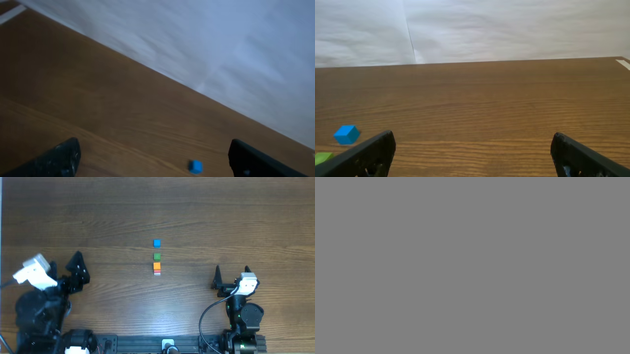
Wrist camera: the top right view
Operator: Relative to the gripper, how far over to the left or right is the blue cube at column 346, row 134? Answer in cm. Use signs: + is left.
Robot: 24.5
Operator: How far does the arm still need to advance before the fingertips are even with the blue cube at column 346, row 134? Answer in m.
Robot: 0.153
